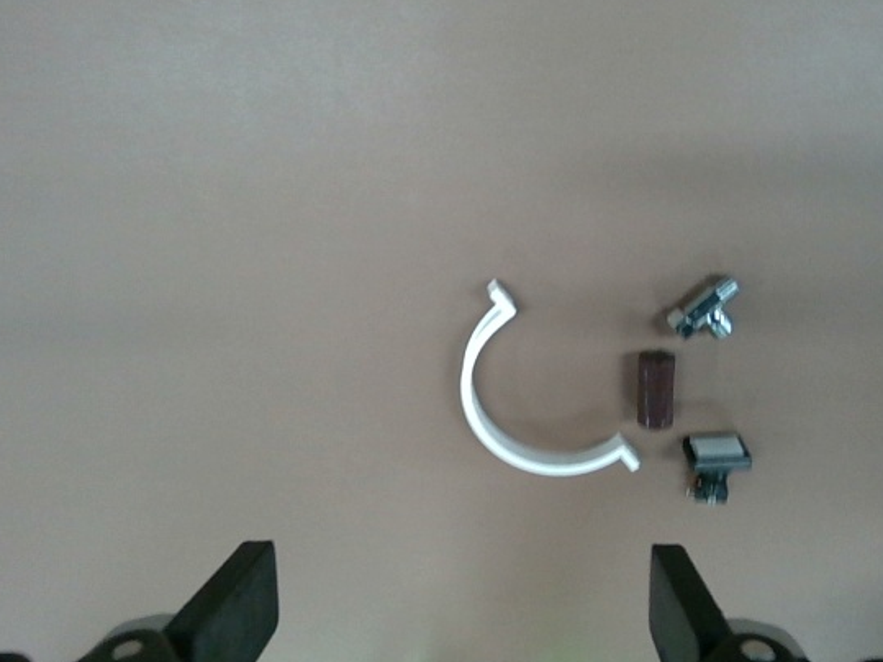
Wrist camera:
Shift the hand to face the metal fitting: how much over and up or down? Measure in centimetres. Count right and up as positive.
16.6, 5.8
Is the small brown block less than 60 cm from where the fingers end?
yes
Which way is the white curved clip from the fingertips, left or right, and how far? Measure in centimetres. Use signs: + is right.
0.7
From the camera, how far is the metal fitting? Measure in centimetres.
49.2
